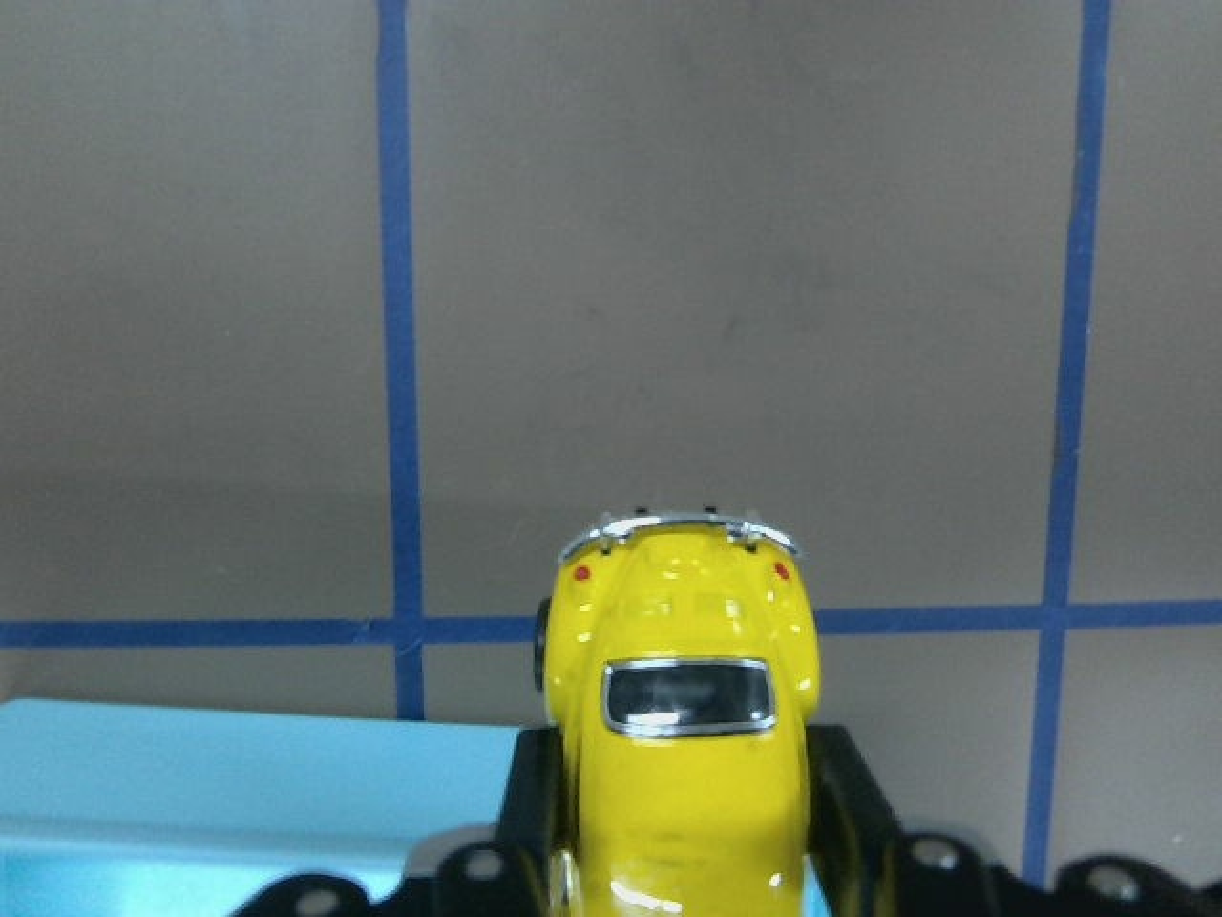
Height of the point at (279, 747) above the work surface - 2.7 cm.
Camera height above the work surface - 31.1 cm.
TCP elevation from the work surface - 16.2 cm.
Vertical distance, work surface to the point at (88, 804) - 7.0 cm.
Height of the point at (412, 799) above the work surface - 5.9 cm.
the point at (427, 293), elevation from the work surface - 0.0 cm.
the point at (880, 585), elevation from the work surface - 0.0 cm.
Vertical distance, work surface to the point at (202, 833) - 8.2 cm.
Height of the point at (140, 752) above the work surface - 3.3 cm.
